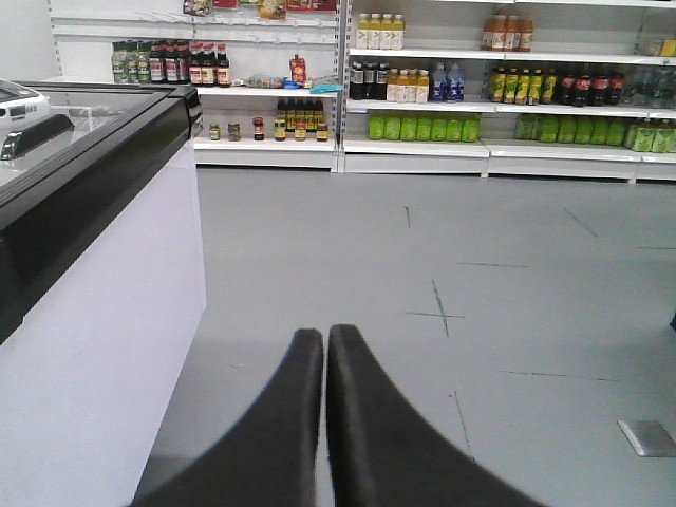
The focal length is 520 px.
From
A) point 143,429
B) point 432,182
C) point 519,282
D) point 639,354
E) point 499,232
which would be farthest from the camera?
point 432,182

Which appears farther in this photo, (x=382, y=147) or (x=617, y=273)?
(x=382, y=147)

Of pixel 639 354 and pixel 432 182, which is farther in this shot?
pixel 432 182

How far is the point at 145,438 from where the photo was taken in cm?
80.7

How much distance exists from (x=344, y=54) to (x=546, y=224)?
64.13 inches

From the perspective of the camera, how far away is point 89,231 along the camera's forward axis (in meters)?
0.572

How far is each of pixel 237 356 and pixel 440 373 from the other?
606 millimetres

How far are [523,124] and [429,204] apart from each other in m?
1.115

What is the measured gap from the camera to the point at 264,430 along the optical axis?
0.293 feet

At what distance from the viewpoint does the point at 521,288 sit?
1985 millimetres

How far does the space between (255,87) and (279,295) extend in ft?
5.543

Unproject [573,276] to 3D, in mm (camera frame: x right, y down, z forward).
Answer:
(987, 178, 2096)

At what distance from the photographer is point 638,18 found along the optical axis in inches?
126.33

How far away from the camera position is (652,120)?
10.543 ft

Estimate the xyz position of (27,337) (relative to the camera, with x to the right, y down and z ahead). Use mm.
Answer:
(-267, 95, 474)

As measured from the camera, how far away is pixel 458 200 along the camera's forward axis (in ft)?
9.307

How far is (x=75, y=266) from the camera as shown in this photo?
0.563 m
